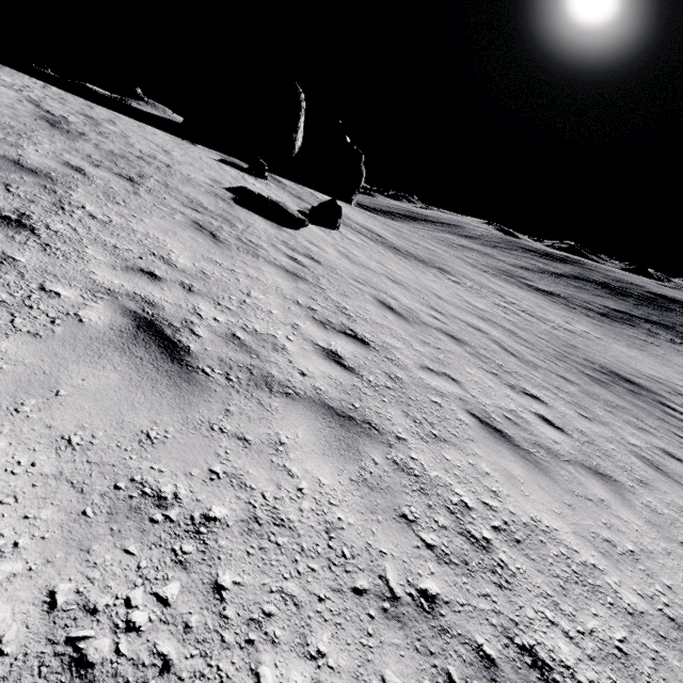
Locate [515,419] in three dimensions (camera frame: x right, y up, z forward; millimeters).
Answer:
(2706, -1217, 5297)

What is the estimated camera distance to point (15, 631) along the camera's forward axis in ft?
3.85

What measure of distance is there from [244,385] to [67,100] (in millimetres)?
16111

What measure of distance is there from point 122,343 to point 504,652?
325cm

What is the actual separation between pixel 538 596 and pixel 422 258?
23.8m

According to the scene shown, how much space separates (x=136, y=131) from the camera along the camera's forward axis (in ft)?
44.5

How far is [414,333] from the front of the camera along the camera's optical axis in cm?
710

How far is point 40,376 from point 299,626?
205 cm

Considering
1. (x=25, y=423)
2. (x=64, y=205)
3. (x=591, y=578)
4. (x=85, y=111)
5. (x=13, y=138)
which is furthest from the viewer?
(x=85, y=111)

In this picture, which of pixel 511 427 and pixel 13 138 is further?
pixel 13 138

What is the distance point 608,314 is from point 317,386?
37.6m

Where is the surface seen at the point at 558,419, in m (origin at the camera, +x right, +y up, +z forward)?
(3.96, -1.43, 6.23)

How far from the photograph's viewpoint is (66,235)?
380cm

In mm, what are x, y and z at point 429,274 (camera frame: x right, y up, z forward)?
(4878, 3696, 18922)

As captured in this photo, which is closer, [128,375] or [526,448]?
[128,375]

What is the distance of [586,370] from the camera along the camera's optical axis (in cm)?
1253

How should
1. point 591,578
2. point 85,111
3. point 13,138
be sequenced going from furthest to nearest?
point 85,111 > point 13,138 > point 591,578

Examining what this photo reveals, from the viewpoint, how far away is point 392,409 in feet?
12.4

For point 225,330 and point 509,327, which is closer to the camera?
point 225,330

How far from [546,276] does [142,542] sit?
4864 cm

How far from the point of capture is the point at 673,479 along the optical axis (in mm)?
6121

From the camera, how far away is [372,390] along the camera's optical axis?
3.95m

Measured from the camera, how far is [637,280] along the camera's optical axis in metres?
60.2
